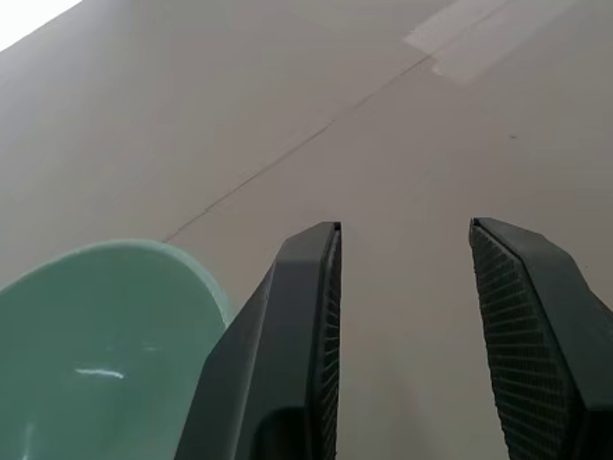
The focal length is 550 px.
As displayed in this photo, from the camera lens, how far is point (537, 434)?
69 mm

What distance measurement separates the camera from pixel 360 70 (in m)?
0.291

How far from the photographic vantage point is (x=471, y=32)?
0.875 ft

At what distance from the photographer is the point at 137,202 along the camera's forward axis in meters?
0.314

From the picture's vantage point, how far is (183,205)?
290mm

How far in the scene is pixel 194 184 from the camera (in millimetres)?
298

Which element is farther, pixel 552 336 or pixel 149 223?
pixel 149 223

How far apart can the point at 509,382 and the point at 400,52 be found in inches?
9.26

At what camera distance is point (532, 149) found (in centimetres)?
20.4

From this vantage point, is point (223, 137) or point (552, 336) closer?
point (552, 336)

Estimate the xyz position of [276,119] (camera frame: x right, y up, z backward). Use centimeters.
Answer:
(-1.6, 6.1, -30.2)

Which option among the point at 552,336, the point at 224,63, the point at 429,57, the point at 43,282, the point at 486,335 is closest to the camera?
the point at 552,336

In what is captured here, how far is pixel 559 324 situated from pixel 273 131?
9.64 inches

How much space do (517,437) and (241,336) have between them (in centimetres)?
4.1

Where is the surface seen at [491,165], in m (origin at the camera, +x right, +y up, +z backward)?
(0.072, 0.025, -0.209)

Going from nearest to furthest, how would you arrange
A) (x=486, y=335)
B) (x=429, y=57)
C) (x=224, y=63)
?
(x=486, y=335)
(x=429, y=57)
(x=224, y=63)

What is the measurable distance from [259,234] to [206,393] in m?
0.183

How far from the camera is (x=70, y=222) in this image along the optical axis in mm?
338

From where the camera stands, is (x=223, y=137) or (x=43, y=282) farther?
(x=223, y=137)

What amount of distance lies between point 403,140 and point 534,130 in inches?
2.28

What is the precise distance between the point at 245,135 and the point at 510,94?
144mm

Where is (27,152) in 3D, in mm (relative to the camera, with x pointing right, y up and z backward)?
(-212, 59, -433)

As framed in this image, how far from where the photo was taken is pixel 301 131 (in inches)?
11.16
